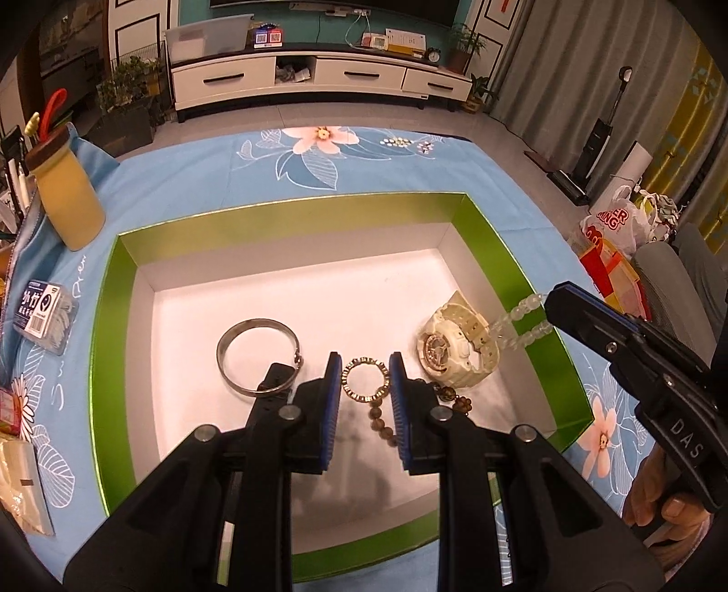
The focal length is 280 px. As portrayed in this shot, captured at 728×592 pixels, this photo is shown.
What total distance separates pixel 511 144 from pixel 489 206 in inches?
80.40

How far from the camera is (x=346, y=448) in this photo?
160mm

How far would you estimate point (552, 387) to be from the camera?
154 millimetres

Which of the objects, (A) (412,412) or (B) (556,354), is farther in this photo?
(B) (556,354)

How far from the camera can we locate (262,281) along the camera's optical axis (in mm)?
215

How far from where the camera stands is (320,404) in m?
0.09

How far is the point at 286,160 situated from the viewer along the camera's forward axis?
0.32m

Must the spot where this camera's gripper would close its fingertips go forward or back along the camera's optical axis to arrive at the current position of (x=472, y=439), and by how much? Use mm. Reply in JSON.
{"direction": "back", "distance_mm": 65}

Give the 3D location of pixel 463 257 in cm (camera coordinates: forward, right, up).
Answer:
(23.5, 8.7, 2.8)

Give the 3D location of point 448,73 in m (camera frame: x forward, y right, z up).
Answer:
(1.544, 0.626, 1.597)

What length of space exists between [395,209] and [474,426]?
0.17 metres

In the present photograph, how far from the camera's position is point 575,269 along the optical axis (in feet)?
1.04

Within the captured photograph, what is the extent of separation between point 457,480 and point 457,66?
8.110 ft

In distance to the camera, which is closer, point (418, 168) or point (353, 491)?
point (353, 491)

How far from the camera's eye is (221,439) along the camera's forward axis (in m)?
0.07

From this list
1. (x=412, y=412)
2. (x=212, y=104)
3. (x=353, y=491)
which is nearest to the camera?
(x=412, y=412)

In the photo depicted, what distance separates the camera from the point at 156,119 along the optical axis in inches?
42.40

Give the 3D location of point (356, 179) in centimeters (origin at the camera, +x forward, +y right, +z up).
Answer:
(31.9, -0.9, 13.2)

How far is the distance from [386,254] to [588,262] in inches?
24.09

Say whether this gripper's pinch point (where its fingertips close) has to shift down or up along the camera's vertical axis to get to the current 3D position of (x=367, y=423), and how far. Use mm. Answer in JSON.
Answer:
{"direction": "down", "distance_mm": 55}

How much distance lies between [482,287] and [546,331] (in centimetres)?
7.2

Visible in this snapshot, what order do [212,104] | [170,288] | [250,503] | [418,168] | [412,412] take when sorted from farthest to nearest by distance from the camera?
1. [212,104]
2. [418,168]
3. [170,288]
4. [412,412]
5. [250,503]

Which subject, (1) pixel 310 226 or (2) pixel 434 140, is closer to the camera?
(1) pixel 310 226

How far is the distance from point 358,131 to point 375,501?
0.46 metres

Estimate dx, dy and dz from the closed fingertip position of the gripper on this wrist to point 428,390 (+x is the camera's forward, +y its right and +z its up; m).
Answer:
(-0.034, 0.024, -0.002)

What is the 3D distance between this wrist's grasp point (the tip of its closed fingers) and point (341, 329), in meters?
0.08

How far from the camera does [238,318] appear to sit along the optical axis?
0.20m
